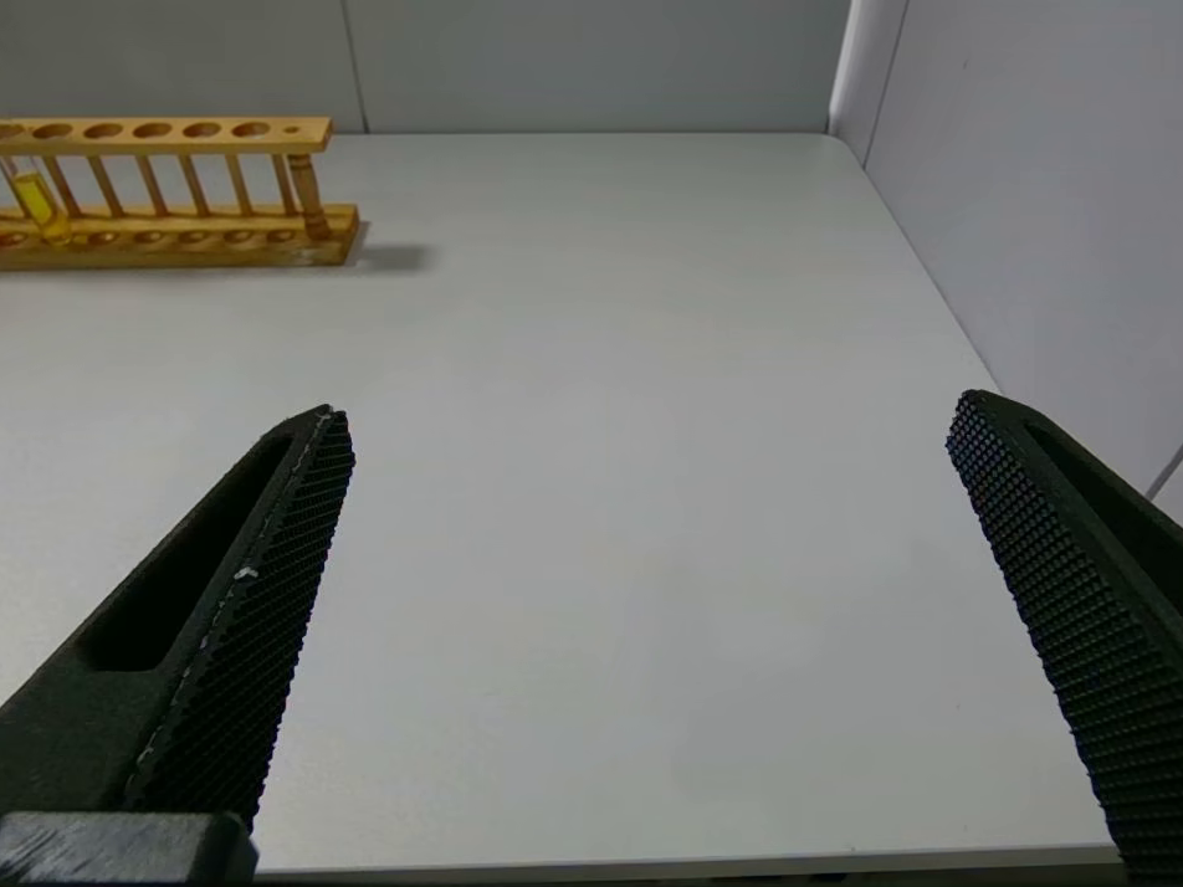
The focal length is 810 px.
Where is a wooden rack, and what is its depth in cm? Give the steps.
Location: (188, 231)
Edges: (72, 120), (72, 268)
Size in pixels = 268 - 120 = 148 px
Actual size ~ 9.3 cm
Distance = focal length * actual size / size in pixels = 810 * 9.3 / 148 = 50.9 cm
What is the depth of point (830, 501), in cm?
40.8
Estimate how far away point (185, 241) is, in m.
0.55
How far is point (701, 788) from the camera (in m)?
0.28
